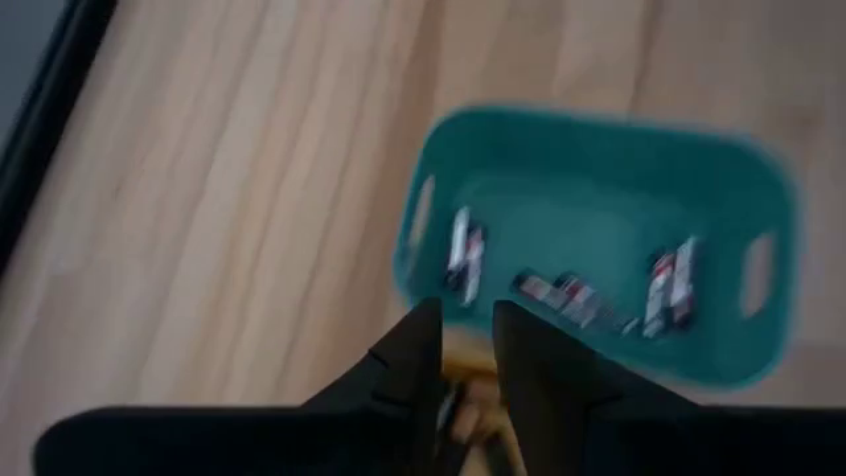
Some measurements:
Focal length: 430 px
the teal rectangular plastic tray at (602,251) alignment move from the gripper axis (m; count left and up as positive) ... -0.084, -0.027
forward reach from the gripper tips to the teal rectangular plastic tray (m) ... 0.117
